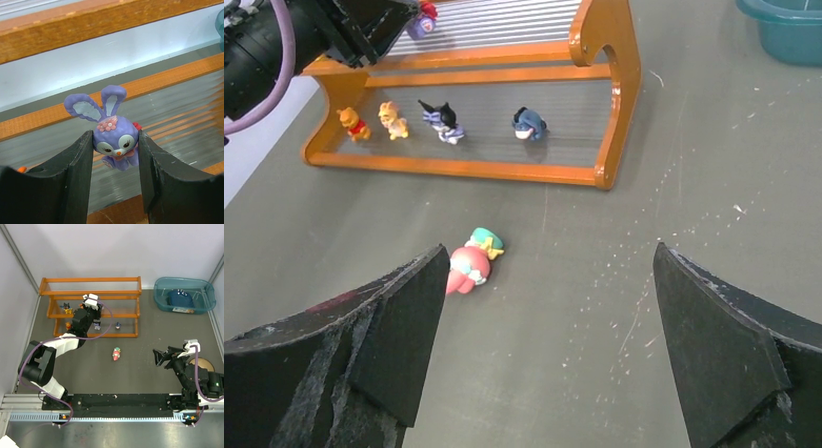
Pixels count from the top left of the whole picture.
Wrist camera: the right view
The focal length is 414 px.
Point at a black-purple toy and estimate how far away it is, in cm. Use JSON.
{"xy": [445, 120], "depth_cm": 52.6}
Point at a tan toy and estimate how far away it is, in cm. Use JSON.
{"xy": [390, 118], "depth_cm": 57.2}
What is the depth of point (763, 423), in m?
0.073
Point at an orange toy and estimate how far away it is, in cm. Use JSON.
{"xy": [352, 122], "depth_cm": 59.9}
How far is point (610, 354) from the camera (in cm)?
35.9
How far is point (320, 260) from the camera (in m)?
0.536
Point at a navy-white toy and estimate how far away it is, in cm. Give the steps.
Pixel: (527, 124)
Edge pixels: (524, 139), (534, 110)
Apparent size = sqrt((534 - 524)^2 + (139 - 110)^2) = 31 px
Actual size ≈ 3.8 cm
Distance from the camera = focal length * actual size / apparent size = 414 * 3.8 / 31 = 50.7 cm
